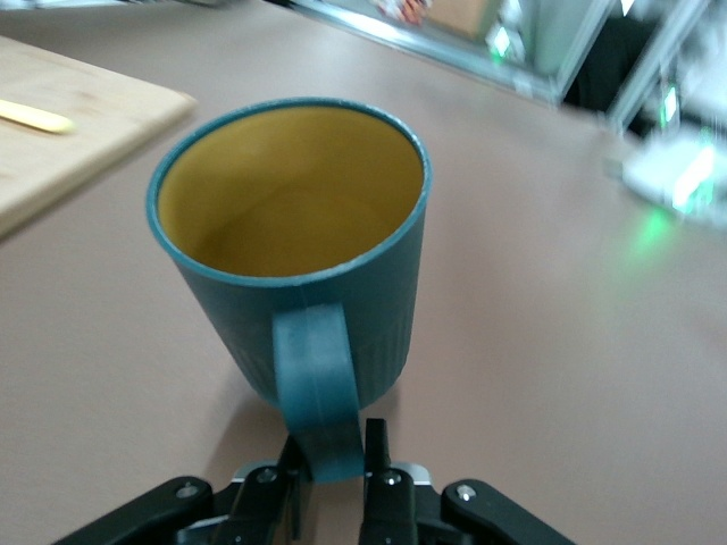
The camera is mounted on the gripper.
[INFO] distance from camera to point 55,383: 0.182 m.
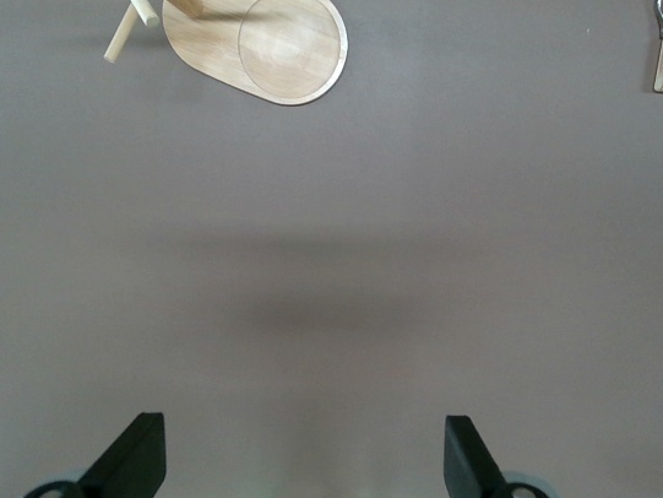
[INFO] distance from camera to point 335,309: 0.637 m.
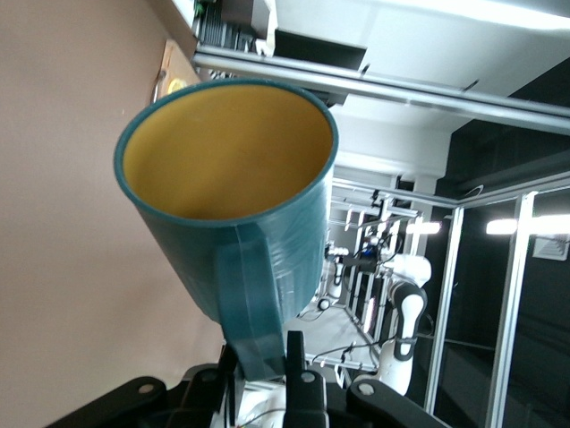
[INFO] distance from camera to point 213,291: 0.125 m.
